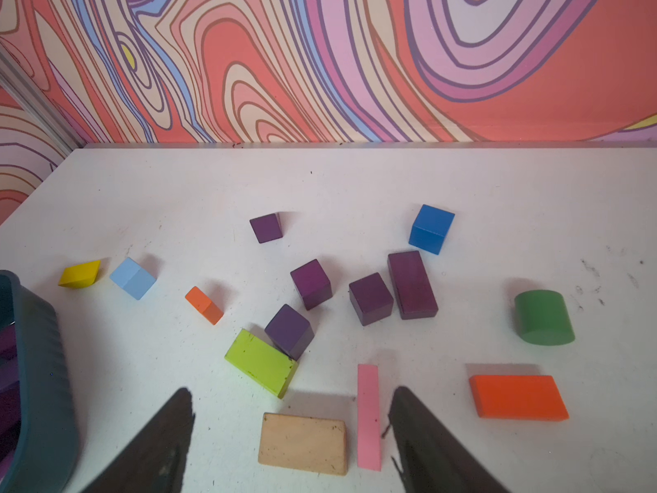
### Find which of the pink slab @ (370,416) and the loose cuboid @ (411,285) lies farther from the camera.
the loose cuboid

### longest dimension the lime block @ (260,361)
6.0 cm

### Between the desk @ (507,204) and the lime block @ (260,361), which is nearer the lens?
the lime block

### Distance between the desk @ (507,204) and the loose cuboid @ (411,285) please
15.2 cm

